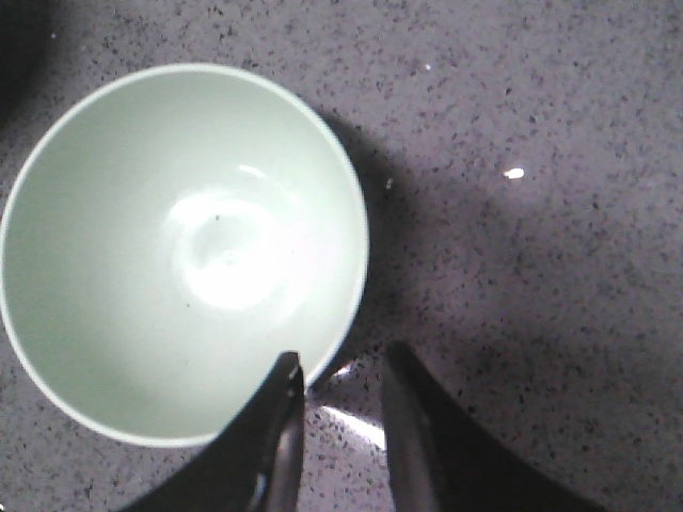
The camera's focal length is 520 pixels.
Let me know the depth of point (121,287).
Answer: 0.222 meters
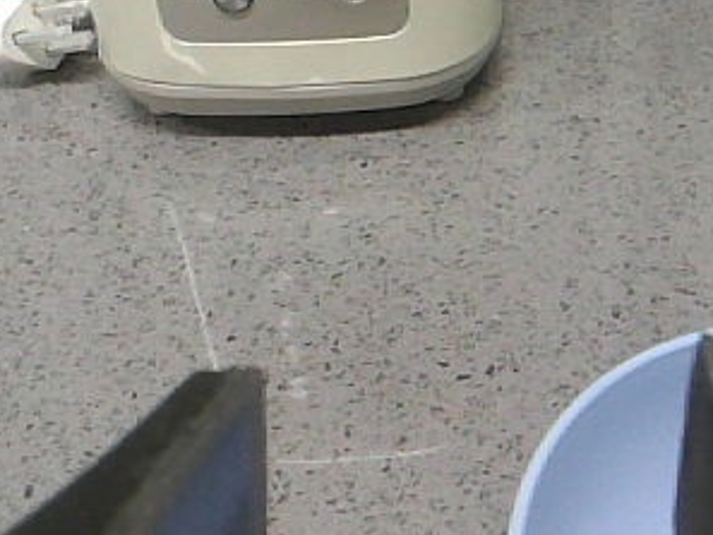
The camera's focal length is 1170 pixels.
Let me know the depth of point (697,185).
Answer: 0.392 meters
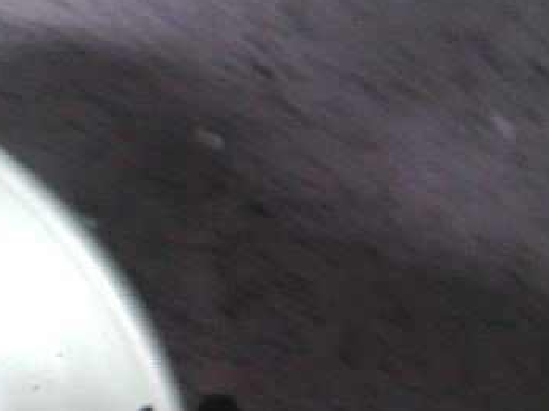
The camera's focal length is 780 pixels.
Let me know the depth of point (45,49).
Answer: 0.184 meters
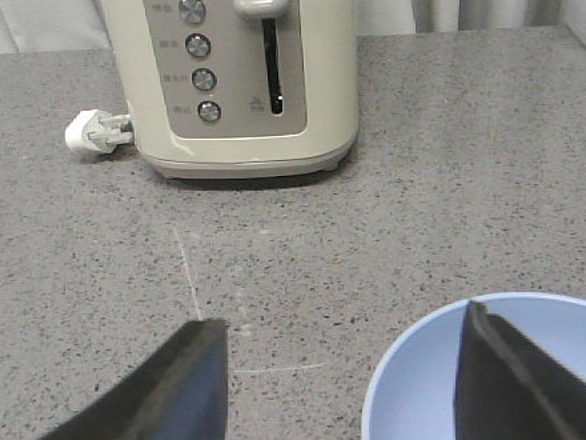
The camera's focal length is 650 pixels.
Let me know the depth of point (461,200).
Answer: 0.409 meters
